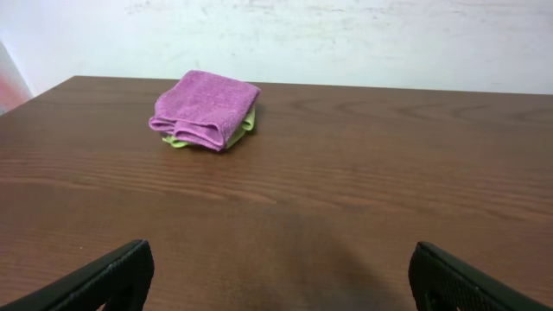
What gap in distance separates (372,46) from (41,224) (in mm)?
600

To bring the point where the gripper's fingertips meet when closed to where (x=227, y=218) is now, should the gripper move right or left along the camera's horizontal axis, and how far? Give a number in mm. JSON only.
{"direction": "left", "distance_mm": 56}

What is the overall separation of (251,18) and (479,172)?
481 mm

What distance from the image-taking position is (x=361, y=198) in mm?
334

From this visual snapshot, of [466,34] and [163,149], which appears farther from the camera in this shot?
[466,34]

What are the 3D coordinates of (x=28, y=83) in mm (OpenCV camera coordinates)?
(-650, -189, 720)

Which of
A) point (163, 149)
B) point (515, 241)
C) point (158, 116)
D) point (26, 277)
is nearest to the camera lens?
point (26, 277)

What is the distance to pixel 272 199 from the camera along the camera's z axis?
33.3 cm

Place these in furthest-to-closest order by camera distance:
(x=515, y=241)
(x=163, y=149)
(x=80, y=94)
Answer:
(x=80, y=94)
(x=163, y=149)
(x=515, y=241)

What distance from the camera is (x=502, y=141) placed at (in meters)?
0.431

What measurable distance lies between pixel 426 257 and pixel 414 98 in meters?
0.538

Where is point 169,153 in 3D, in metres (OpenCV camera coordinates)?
(-0.159, -0.004, 0.408)

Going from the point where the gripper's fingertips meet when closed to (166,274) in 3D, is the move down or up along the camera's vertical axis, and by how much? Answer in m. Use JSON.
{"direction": "down", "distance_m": 0.076}

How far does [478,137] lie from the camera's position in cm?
43.8

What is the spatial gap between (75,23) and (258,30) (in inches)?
16.16

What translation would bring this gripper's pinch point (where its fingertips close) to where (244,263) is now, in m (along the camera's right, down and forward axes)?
(-0.031, 0.069, 0.171)

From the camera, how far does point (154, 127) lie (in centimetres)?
39.8

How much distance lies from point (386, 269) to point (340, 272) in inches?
1.73

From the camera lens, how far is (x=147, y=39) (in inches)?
24.11

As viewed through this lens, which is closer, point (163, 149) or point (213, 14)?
point (163, 149)

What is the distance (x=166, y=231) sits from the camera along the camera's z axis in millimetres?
296

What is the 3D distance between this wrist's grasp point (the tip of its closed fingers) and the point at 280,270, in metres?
0.181

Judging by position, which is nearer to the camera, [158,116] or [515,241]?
[515,241]

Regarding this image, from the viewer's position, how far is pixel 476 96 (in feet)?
1.833

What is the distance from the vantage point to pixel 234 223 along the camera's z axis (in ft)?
1.000

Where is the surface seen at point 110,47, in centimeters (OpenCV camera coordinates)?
(-38.5, -24.7, 63.4)

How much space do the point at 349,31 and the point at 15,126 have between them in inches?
24.61
